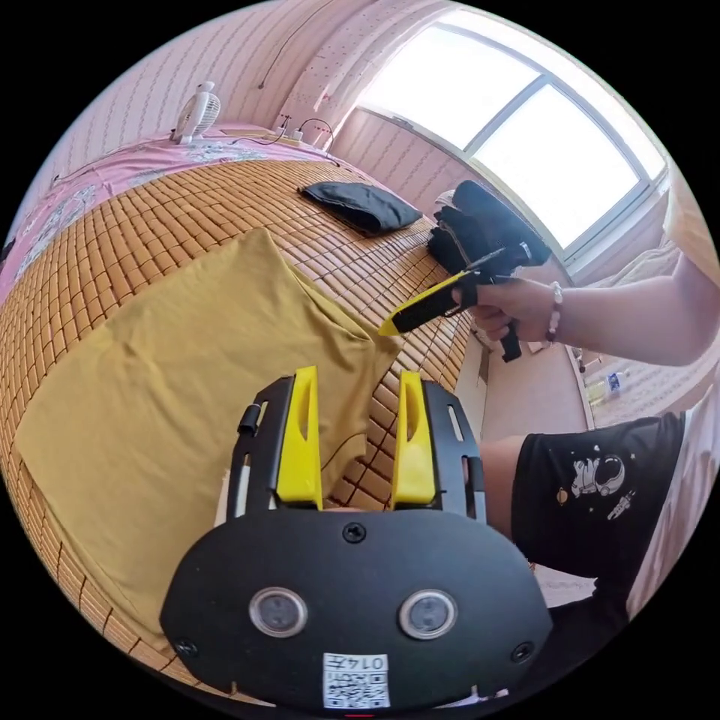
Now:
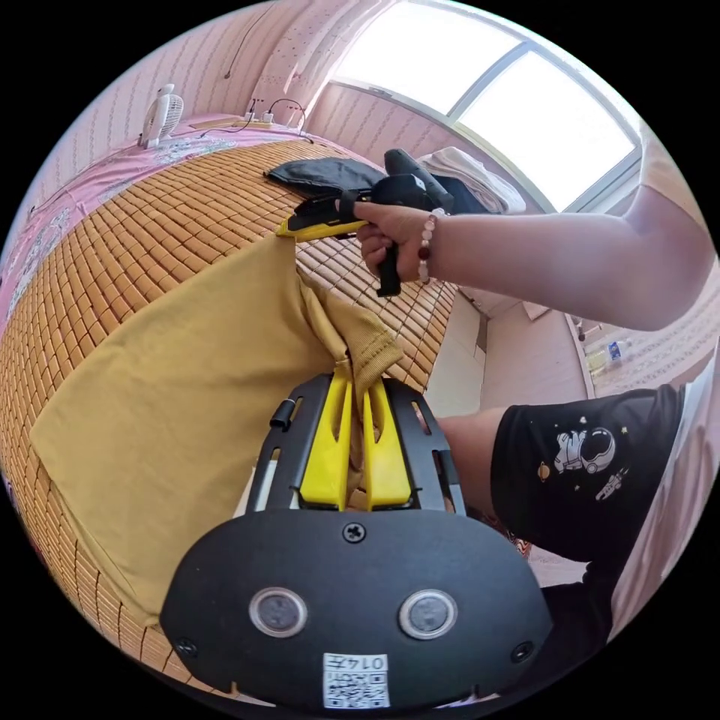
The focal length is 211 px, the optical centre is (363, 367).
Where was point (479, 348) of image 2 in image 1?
[481, 378]
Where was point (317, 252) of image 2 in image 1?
[351, 272]
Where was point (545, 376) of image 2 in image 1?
[546, 406]
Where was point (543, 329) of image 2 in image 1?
[544, 361]
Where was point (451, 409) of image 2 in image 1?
hidden
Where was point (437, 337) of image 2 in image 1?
[457, 363]
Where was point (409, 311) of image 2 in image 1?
[433, 337]
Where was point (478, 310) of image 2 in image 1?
[480, 341]
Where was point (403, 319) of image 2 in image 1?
[428, 344]
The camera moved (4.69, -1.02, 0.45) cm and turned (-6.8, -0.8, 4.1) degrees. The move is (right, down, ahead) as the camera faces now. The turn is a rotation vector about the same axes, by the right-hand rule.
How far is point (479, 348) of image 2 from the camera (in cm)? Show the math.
Match in image 1: (481, 378)
Lens distortion: too large to triangulate
Depth by eye ≈ 141.4 cm
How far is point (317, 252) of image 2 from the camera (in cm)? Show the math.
Match in image 1: (351, 272)
Lens distortion: too large to triangulate
Depth by eye ≈ 31.6 cm
